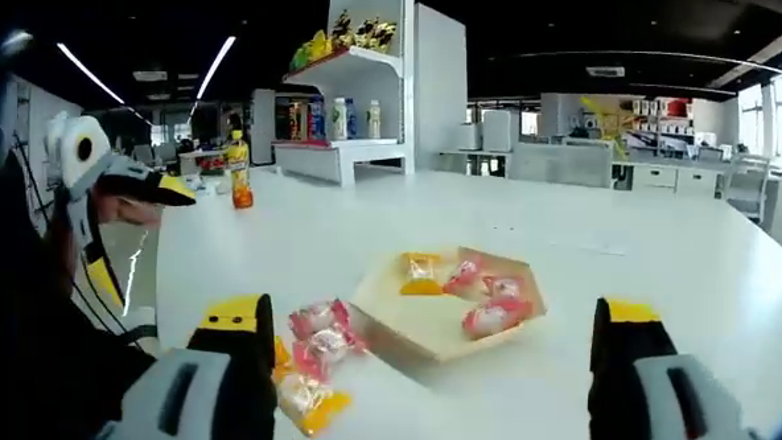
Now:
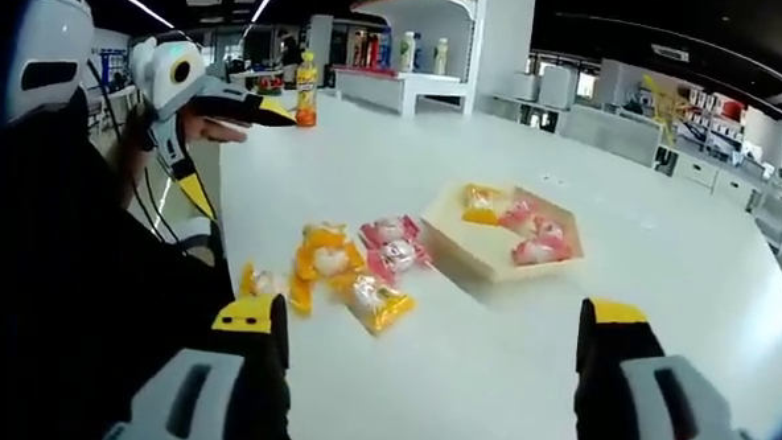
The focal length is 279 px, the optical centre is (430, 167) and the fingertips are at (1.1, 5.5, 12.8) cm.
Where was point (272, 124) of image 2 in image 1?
[177, 204]
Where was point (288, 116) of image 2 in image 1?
[188, 195]
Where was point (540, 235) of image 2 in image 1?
[493, 296]
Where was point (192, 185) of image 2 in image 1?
[99, 269]
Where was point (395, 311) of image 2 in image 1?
[328, 409]
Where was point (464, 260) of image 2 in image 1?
[404, 343]
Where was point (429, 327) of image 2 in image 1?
[368, 423]
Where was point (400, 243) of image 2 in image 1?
[328, 332]
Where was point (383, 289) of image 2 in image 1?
[313, 386]
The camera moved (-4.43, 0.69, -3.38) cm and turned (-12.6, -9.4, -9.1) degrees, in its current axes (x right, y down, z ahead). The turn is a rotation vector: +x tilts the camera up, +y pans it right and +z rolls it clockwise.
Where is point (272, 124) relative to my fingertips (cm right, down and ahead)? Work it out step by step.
Match in image 1: (177, 204)
Lens distortion: too large to triangulate
Depth ≈ 28.0 cm
Right of the camera ≈ -18.1 cm
Down from the camera ≈ -4.9 cm
From the fingertips = (right, down, depth) - fingertips = (-18.1, -4.9, 28.0) - (1.1, 5.5, 12.8) = (-19.2, -10.4, 15.2) cm
Would closing now pinch that exact spot? no
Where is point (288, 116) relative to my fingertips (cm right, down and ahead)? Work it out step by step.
Match in image 1: (188, 195)
Lens distortion: too large to triangulate
Depth ≈ 28.4 cm
Right of the camera ≈ -16.2 cm
Down from the camera ≈ -5.7 cm
From the fingertips = (right, down, depth) - fingertips = (-16.2, -5.7, 28.4) - (1.1, 5.5, 12.8) = (-17.3, -11.2, 15.6) cm
Would closing now pinch that exact spot? no
